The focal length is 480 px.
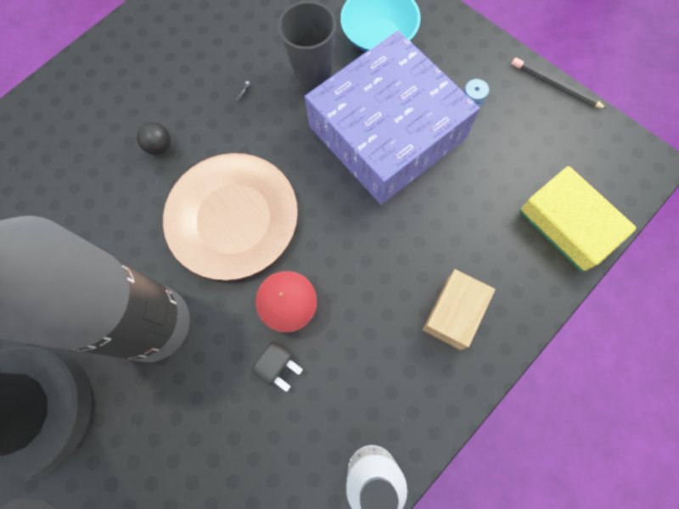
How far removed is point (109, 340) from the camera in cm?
40.5

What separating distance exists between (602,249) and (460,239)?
0.499ft

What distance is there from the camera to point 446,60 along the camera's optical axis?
2.111ft

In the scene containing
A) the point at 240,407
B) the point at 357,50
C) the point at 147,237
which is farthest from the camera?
the point at 357,50

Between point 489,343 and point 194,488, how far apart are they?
0.354 meters

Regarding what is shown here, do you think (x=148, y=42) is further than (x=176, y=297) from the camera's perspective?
Yes

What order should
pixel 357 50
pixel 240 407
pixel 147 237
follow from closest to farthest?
pixel 240 407 → pixel 147 237 → pixel 357 50

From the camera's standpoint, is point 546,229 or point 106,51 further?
point 106,51

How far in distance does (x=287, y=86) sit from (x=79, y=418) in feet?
1.539

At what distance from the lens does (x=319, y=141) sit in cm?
61.5

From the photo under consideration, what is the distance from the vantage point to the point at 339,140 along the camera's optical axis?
0.556m

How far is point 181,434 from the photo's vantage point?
20.40 inches

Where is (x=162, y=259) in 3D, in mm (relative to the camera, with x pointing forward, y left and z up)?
(576, 214, -6)

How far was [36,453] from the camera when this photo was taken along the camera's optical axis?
48.4 cm

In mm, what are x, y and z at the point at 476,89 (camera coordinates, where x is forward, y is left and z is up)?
(615, -177, 213)

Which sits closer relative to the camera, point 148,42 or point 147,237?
point 147,237

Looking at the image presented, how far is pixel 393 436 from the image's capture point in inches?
20.13

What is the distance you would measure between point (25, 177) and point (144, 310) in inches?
12.74

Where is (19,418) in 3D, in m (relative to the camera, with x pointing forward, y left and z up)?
(0.454, 0.305, -0.157)

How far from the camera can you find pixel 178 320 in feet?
1.701

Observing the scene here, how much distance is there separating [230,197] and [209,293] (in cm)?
12.3

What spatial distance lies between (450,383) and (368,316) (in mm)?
116

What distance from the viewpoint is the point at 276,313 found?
19.50 inches
